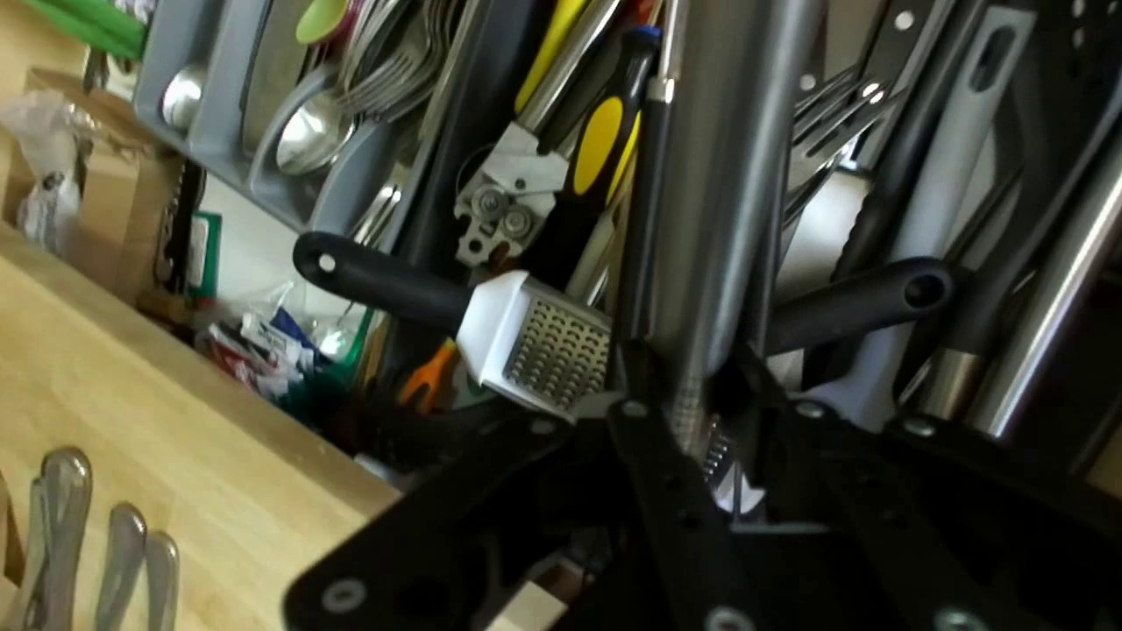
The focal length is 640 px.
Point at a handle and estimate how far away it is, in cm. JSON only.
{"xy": [356, 272], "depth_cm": 31.1}
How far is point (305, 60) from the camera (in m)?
0.440
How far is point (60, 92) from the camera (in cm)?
50.2
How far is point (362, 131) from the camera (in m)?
0.417
